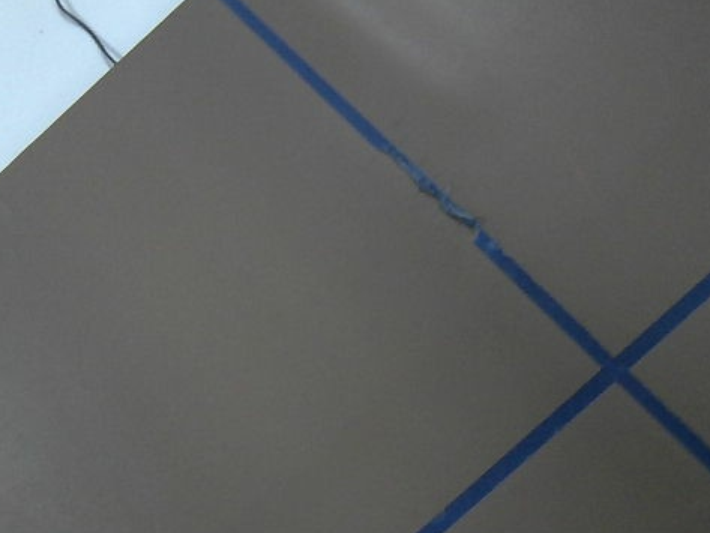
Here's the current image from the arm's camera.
What depth would a depth sensor at the camera report for the surface at (117, 123) in centimeters? No need to be exact. Use a full sentence.

The range from the camera to the surface at (117, 123) is 52 cm.

Tell me the distance between the surface at (38, 68) and the surface at (191, 18). Use centimeters. No need to be exact. Use a full sentence.

The distance from the surface at (38, 68) to the surface at (191, 18) is 24 cm.

Which lies at a shorter distance from the camera: the surface at (228, 311) or the surface at (74, 5)? Use a full sentence.

Comparing the surface at (228, 311) and the surface at (74, 5), the smaller distance from the camera belongs to the surface at (228, 311).

What's the depth to the surface at (38, 68) in centimeters? No need to be exact. Use a full sentence.

The surface at (38, 68) is at a depth of 67 cm.

Between the surface at (228, 311) and the surface at (213, 388), how far is it in centimeters? No need to be exact. Use a full sentence.

Between the surface at (213, 388) and the surface at (228, 311), the distance is 5 cm.

Say how much deeper the surface at (191, 18) sits than the surface at (213, 388). Use centimeters. No need to be exact. Use a full sentence.

From the viewpoint, the surface at (191, 18) is farther than the surface at (213, 388) by approximately 7 cm.

Where along the depth axis is the surface at (572, 41), counting from the camera in centimeters? No need to be exact. Use a full sentence.

From the lens, the surface at (572, 41) is about 46 cm away.

